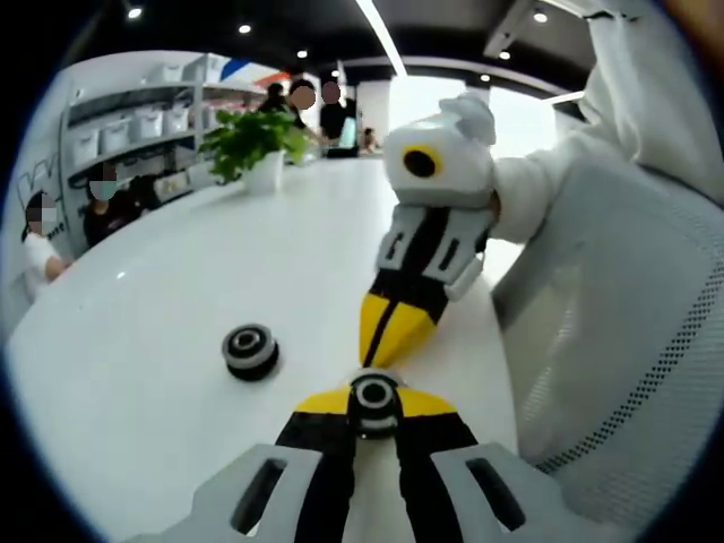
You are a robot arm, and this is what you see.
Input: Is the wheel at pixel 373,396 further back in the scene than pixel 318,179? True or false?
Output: false
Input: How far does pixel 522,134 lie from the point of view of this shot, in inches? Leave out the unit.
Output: 137.4
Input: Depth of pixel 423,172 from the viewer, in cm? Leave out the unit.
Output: 14.6
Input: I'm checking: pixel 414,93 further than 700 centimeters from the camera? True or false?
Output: false
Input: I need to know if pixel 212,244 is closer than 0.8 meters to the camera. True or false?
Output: true
